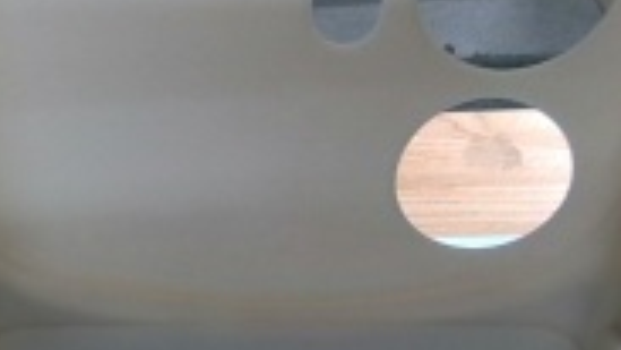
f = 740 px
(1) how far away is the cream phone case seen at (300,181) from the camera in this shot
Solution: 7.2cm.
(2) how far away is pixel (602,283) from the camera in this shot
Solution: 8.1cm.
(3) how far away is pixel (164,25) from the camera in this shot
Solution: 6.3cm.
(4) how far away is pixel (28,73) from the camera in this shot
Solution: 6.4cm.
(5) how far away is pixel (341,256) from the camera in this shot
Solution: 7.7cm.
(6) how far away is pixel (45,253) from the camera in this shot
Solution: 7.3cm.
